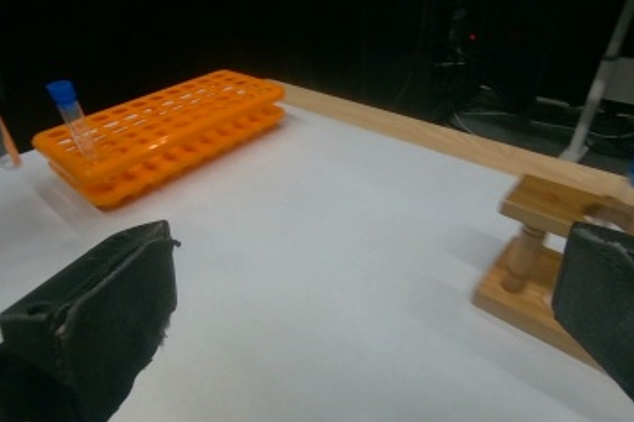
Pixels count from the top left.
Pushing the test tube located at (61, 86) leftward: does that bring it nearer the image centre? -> No
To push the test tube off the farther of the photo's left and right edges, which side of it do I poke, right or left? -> Left
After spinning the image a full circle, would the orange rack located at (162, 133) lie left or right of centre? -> Left
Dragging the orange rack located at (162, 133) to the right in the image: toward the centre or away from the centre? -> Toward the centre
